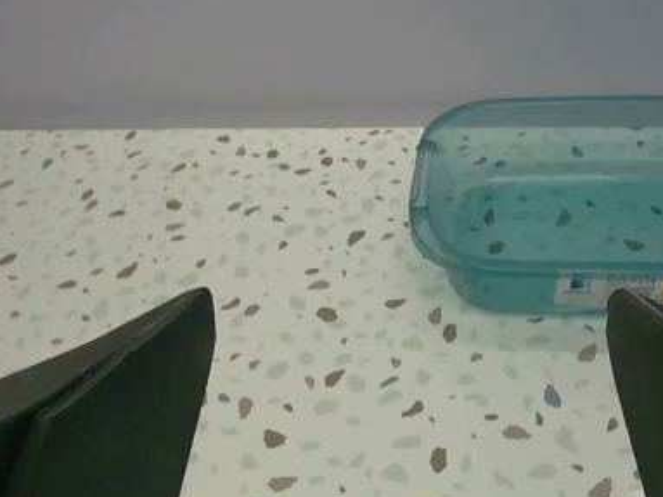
**For this image, determine the depth of the point at x=70, y=73.**
91.4 centimetres

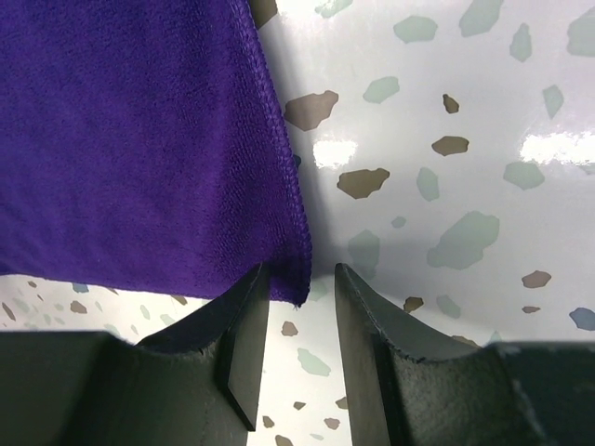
**For this image, determine the depth of the point at x=431, y=76.**
10.6 centimetres

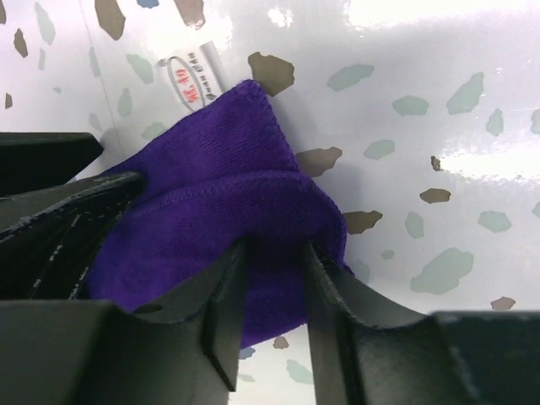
**For this image, determine the depth of the point at x=321, y=94.**
12.5 centimetres

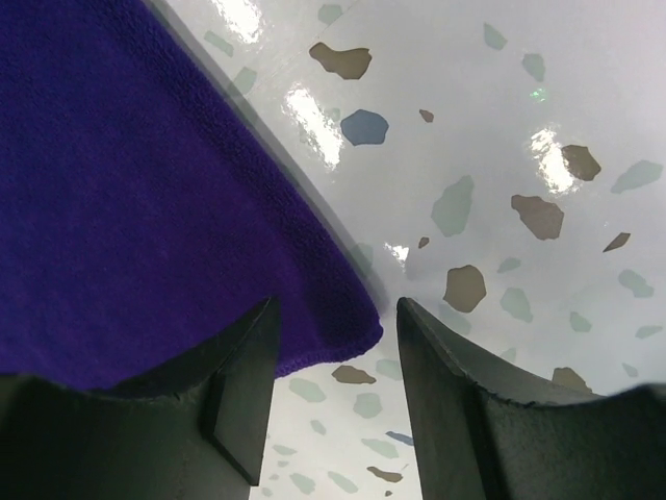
**For this image, determine the depth of the point at x=467, y=441.**
6.6 centimetres

